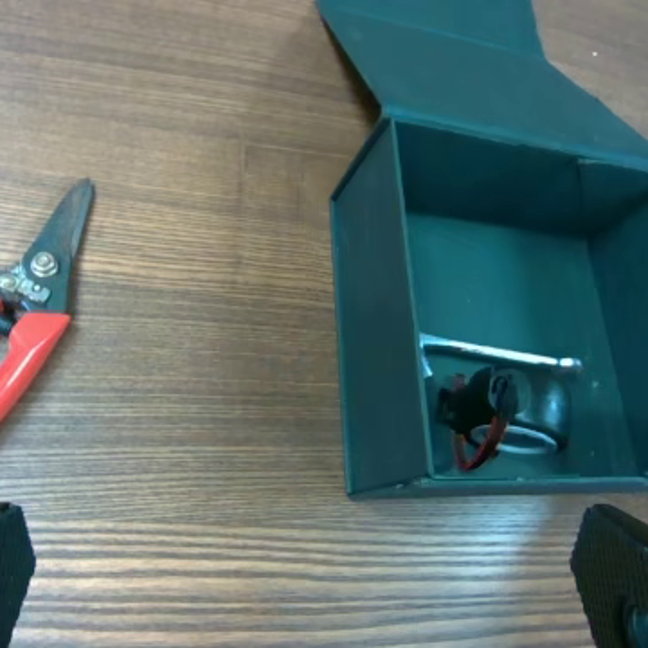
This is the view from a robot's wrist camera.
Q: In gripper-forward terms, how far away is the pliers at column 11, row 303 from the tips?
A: roughly 17.7 centimetres
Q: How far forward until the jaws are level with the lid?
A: roughly 33.0 centimetres
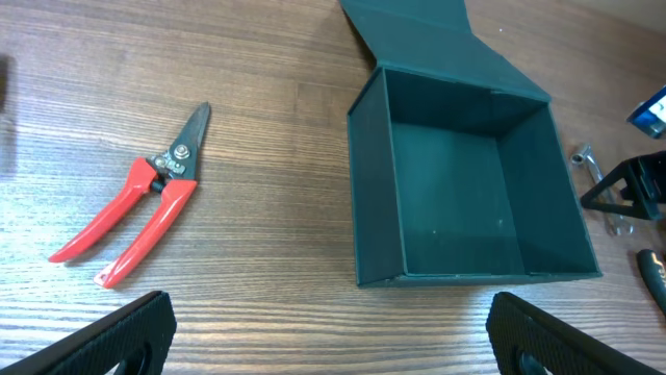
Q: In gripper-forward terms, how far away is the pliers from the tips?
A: roughly 17.8 centimetres
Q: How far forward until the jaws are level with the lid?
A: roughly 36.9 centimetres
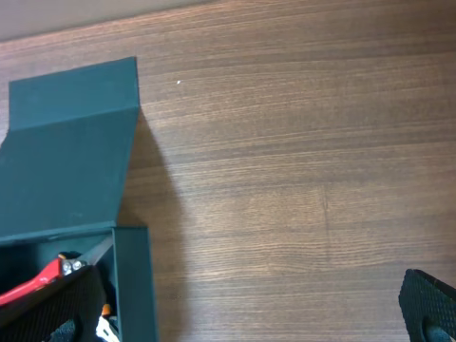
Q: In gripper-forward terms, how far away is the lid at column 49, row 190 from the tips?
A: roughly 24.7 centimetres
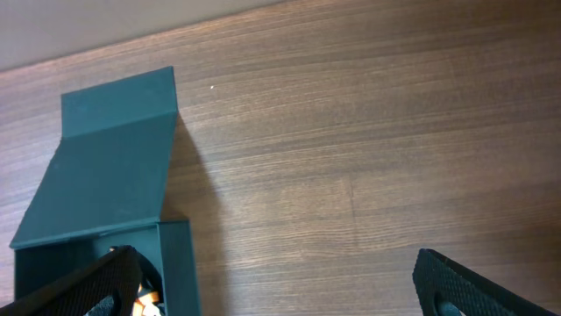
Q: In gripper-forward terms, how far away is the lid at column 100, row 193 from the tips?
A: roughly 24.3 centimetres
